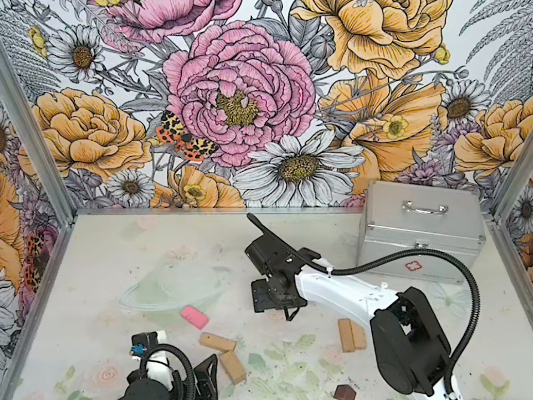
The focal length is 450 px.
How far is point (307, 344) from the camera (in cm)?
98.7
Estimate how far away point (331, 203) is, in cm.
127.6
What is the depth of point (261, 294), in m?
0.954
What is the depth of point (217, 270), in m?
1.117
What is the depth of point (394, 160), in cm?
115.3
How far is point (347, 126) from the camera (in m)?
1.077
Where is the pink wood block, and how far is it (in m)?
(198, 318), 1.014 m
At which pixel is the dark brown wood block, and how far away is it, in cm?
(344, 393), 89.8 cm
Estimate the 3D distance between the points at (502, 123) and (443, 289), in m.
0.417
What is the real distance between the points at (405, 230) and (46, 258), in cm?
90.5
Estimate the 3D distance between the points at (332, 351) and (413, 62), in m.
0.636
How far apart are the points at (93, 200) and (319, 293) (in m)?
0.795
